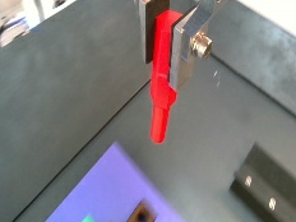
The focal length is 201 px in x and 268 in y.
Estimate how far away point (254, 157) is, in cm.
41.3
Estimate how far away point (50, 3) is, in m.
0.50
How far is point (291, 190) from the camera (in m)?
0.38
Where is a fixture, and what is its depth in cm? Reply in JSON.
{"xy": [271, 190], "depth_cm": 39.7}
